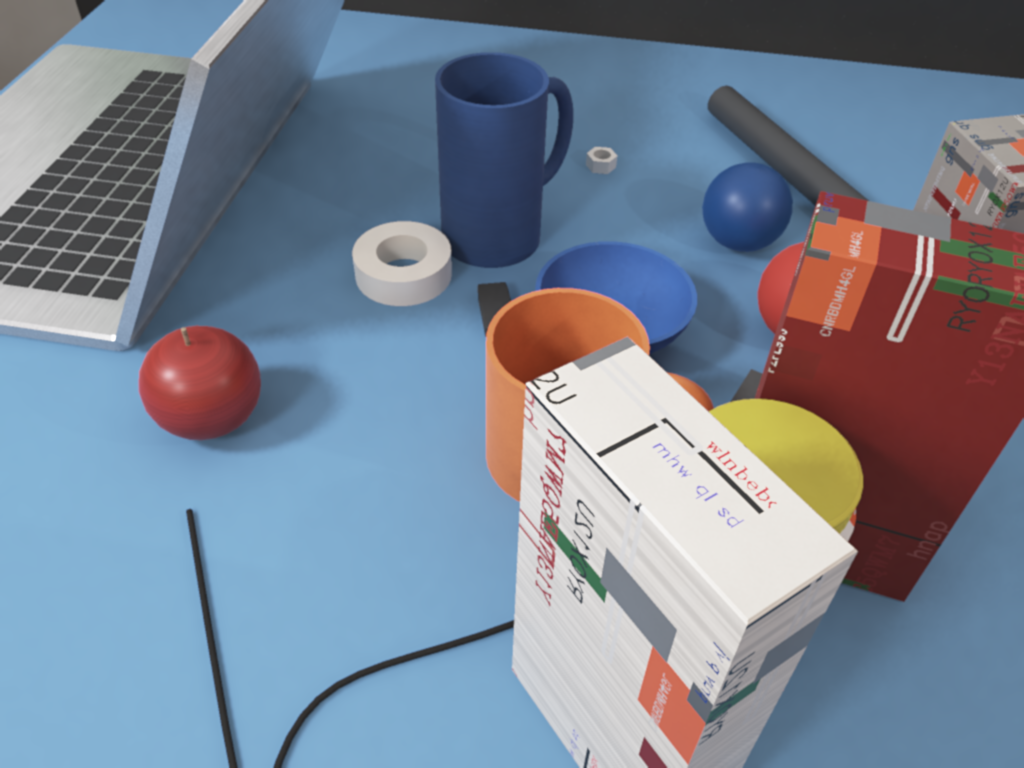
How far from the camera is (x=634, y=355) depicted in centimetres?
27.0

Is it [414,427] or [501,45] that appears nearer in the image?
[414,427]

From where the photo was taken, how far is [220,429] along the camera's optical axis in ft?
1.499

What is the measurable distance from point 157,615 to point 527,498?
0.684ft

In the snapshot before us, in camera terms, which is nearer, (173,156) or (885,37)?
(173,156)

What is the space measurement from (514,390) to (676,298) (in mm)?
179

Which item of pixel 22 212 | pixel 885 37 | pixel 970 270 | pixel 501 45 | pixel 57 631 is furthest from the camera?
pixel 885 37

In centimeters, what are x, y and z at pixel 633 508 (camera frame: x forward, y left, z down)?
(23.5, -3.2, 3.2)

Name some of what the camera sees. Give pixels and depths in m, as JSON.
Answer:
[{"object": "mug", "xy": [496, 154], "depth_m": 0.522}]

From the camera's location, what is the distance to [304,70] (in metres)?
0.663

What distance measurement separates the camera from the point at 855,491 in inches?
12.63

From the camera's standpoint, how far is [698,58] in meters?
0.788

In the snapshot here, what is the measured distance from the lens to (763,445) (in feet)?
1.098

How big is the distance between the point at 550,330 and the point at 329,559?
156 millimetres

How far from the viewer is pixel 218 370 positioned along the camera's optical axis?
44.5 centimetres

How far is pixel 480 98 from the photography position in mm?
564

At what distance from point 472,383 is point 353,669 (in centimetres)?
17.8

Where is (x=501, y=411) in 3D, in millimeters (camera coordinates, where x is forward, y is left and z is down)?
(419, 5, 13)
